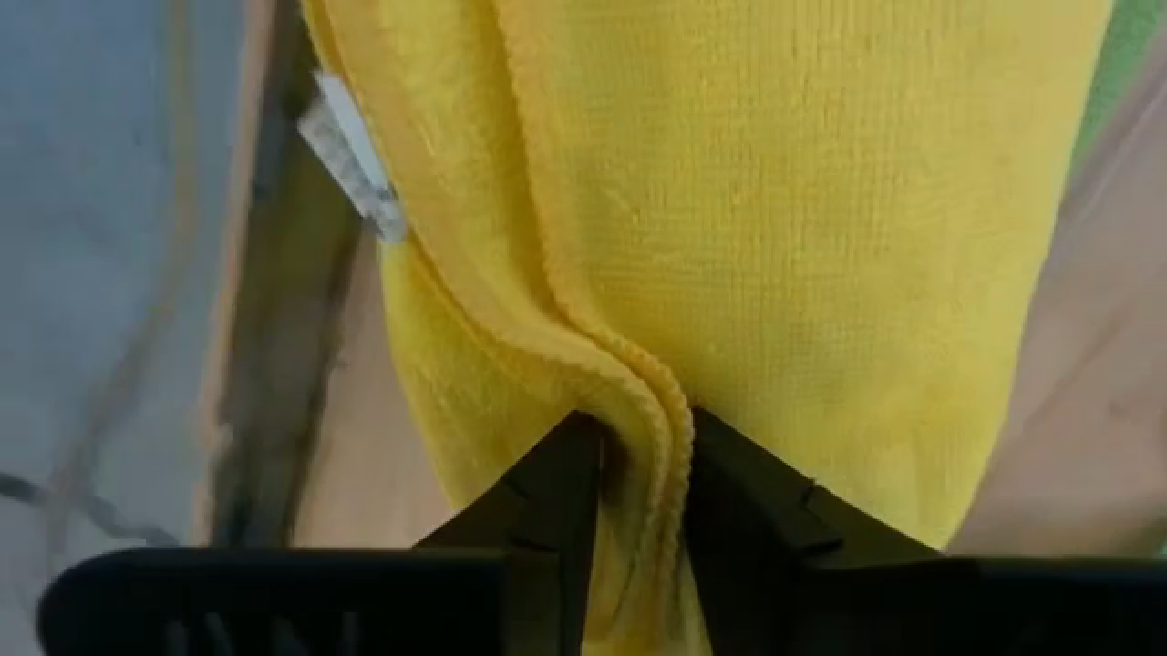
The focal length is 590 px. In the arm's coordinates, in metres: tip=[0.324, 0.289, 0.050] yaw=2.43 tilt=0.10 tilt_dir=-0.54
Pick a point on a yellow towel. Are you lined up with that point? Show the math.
Yellow towel: at (642, 394)
Going straight down, the gripper lands at: (643, 435)
Error right in the image ≈ 0.000 m
Error up in the image ≈ 0.017 m
Image right, in the arm's axes = (cos(yaw), sin(yaw)) = (cos(2.43), sin(2.43)) = (-0.757, 0.653)
Image up, in the arm's axes = (-sin(yaw), cos(yaw)) = (-0.653, -0.757)
Move = error right × image right + error up × image up = 0.000 × (-0.757, 0.653) + 0.017 × (-0.653, -0.757) = (-0.011, -0.013) m
Goal = tip + move = (0.324, 0.289) + (-0.011, -0.013) = (0.313, 0.276) m
Distance to move = √((-0.011)² + (-0.013)²) = 0.017 m
Lined up (within 0.02 m)? 0.017 < 0.02, so yes
